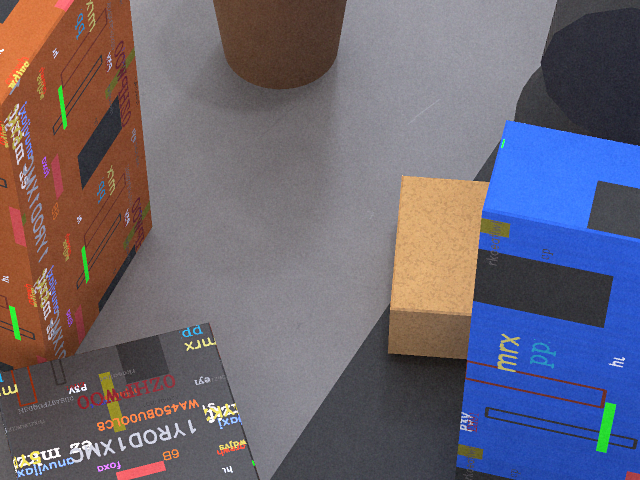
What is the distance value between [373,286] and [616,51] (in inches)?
5.99

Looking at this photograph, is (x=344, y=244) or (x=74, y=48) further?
(x=344, y=244)

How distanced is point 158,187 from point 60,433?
0.146 meters

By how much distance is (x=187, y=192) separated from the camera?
0.923 m

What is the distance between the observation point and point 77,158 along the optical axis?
0.803 metres

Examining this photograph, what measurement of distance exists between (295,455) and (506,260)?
0.164 m

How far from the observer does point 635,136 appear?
84.3cm

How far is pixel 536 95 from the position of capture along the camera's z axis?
909 millimetres

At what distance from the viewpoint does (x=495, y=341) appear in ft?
2.485

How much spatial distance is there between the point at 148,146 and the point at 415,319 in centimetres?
15.8

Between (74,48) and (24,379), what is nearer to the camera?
(74,48)

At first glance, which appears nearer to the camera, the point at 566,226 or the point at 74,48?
the point at 566,226

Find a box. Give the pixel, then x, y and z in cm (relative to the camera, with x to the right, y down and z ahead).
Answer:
(435, 266), at (4.6, 1.1, 86.0)

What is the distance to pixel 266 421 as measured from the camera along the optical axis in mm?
854

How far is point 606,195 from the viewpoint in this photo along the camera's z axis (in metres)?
0.704

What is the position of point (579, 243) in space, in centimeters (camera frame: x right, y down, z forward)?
(8.4, 0.1, 70.2)

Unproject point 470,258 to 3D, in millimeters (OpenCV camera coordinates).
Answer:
(60, 7, 862)

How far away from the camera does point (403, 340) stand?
2.835 ft
